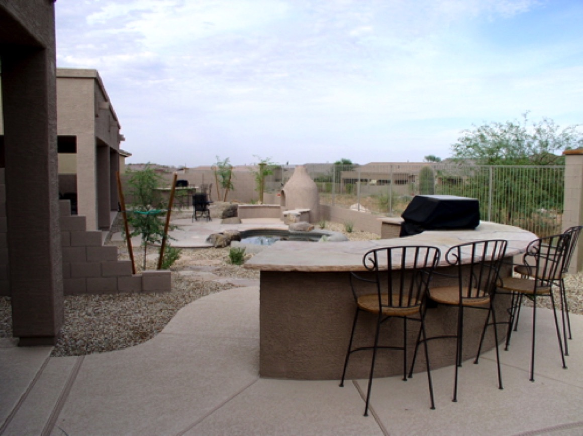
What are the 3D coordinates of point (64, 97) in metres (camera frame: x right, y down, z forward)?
(-4.81, -2.54, 10.45)

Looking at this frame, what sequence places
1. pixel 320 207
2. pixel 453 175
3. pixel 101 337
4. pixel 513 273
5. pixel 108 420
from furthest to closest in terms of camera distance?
pixel 320 207
pixel 453 175
pixel 513 273
pixel 101 337
pixel 108 420

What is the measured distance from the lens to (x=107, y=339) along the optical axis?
5.17 meters

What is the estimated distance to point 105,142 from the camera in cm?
1286

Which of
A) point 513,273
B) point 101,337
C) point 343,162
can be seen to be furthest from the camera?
point 343,162

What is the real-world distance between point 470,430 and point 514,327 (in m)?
2.49

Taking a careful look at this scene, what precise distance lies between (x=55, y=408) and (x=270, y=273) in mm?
1833

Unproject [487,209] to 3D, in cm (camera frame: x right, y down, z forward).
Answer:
(448, -18, 1126)

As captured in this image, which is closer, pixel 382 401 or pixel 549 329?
pixel 382 401

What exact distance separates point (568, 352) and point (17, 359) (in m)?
5.12

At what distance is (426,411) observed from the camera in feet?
11.5

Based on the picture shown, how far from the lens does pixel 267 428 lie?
3.26 meters

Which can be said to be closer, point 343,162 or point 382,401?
point 382,401

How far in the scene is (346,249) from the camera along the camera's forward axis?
4.43 m

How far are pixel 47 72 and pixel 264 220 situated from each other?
14663 millimetres

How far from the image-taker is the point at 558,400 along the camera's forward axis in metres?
3.69

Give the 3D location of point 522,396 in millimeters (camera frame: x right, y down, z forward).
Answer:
(1762, 1355, 3758)

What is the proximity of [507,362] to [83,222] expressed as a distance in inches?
209

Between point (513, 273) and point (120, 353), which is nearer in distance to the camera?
point (120, 353)

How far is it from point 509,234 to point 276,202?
20112 millimetres

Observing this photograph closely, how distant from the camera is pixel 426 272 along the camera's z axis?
3822 millimetres

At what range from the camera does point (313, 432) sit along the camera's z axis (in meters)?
3.21

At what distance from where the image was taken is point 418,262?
395 cm
